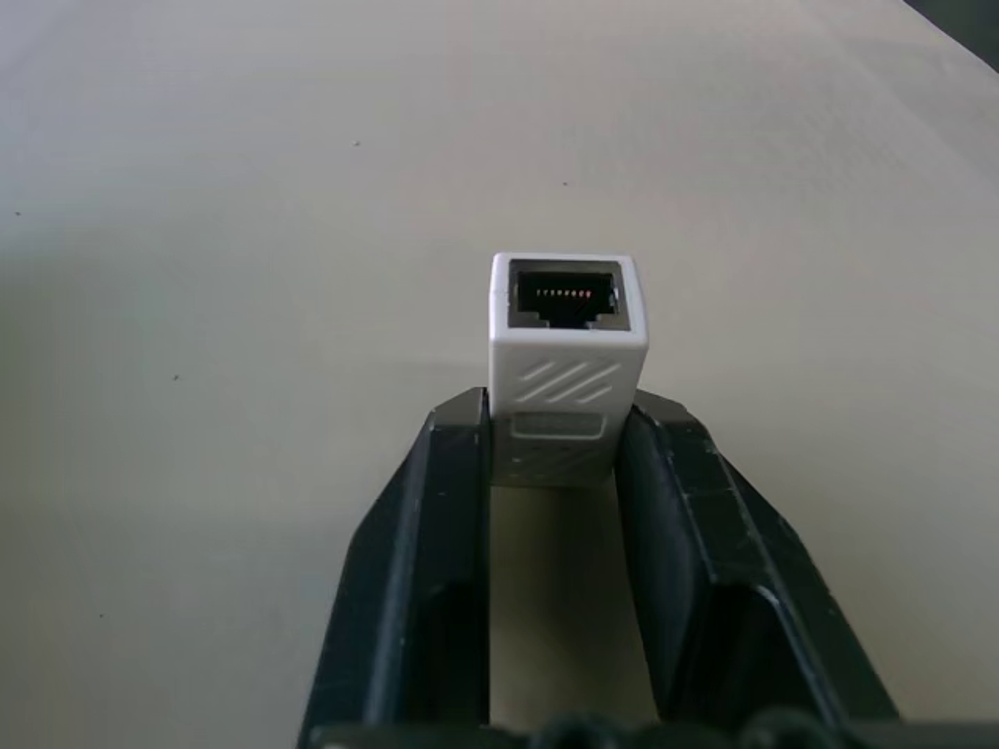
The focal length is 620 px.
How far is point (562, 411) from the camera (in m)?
0.09
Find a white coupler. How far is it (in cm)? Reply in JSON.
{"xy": [565, 362], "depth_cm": 8.1}
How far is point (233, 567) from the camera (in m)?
0.09
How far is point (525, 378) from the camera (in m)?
0.08
